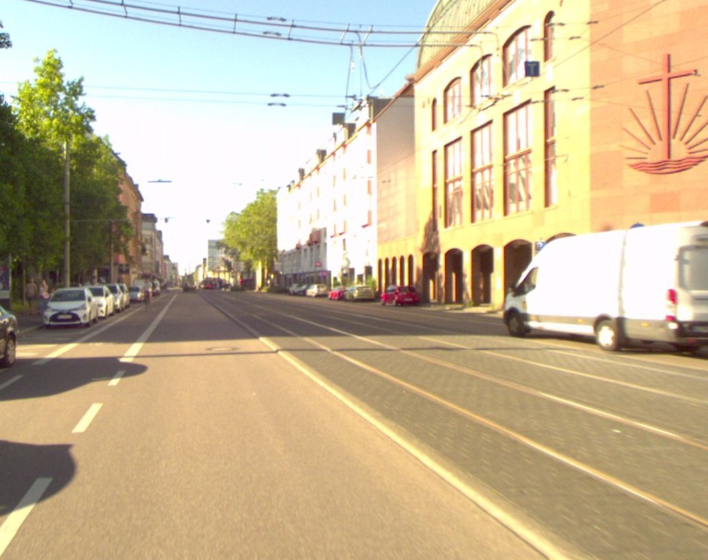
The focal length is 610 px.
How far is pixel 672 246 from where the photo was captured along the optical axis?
13534 mm

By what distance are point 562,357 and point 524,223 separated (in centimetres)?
2020

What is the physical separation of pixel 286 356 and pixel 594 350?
778cm

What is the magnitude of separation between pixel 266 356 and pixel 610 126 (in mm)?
20106

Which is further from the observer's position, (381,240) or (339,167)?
(339,167)

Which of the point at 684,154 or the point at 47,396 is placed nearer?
the point at 47,396

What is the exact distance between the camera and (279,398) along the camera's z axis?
27.6ft

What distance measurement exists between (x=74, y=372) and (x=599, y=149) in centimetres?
2339

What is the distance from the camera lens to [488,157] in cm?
3712

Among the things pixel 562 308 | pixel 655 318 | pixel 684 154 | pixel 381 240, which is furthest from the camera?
pixel 381 240

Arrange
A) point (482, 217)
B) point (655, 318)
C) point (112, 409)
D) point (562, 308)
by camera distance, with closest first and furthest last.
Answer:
point (112, 409), point (655, 318), point (562, 308), point (482, 217)

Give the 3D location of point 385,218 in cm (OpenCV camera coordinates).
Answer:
(200, -535, 5586)

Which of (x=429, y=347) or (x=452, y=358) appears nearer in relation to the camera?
(x=452, y=358)

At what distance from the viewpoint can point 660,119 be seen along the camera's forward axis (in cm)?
2671

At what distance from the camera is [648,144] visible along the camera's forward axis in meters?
26.9

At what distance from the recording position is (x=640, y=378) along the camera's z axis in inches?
436

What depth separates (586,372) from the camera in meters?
11.4

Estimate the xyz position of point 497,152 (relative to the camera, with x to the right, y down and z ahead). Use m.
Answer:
(7.00, -6.81, 35.50)

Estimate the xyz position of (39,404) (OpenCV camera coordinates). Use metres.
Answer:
(-4.51, 1.78, 7.89)

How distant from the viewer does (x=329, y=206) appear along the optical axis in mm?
70529

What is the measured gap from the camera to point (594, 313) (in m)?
15.5

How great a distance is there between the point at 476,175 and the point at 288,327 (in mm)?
21521

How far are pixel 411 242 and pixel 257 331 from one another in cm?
3033
